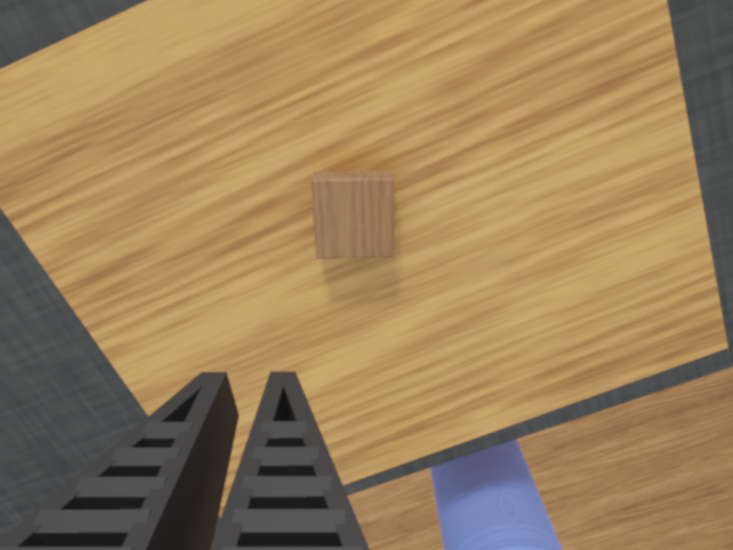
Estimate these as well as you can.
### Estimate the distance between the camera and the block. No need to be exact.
281 millimetres

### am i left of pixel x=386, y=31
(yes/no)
yes

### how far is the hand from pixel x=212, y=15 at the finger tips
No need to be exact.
225 millimetres

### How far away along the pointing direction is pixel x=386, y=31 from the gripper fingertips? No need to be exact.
218 millimetres

